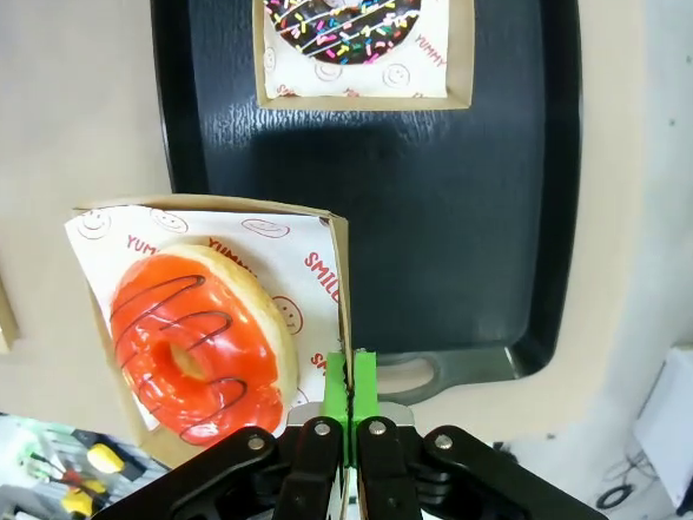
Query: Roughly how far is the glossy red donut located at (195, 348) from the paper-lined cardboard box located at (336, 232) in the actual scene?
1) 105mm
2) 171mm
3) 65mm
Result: 3
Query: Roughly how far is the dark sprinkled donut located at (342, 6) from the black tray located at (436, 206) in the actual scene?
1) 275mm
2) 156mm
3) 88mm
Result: 2
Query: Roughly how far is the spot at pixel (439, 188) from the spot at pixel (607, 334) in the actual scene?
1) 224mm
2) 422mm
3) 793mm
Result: 1
